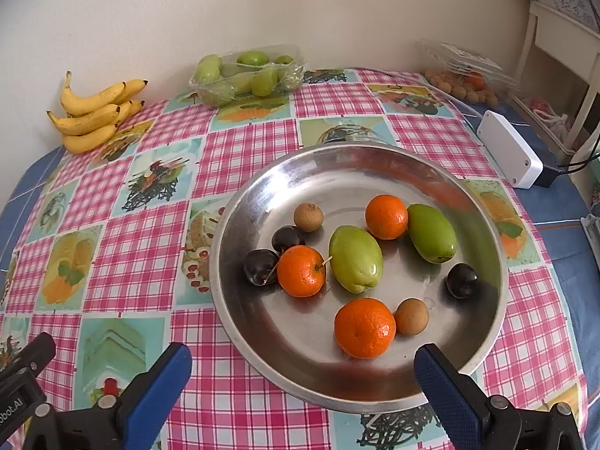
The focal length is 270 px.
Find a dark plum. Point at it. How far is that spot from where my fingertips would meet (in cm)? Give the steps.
Where the fingertips would meet: at (302, 339), depth ≈ 12.9 cm
Dark plum: at (260, 262), depth ≈ 19.8 cm
Ahead = object depth - fingertip depth = 19.8 - 12.9 = 6.9 cm
Right of the fingertips ≈ -3.1 cm
Down from the fingertips ≈ -3.9 cm
Straight-line distance = √(ahead² + right² + down²) = √(6.9² + (-3.1)² + (-3.9)²) = 8.5 cm
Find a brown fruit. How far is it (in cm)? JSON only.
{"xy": [410, 315], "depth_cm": 17.2}
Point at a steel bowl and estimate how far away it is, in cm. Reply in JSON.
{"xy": [284, 335], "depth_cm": 19.1}
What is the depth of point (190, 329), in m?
0.20
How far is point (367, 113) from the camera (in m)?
0.32
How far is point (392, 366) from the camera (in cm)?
17.4
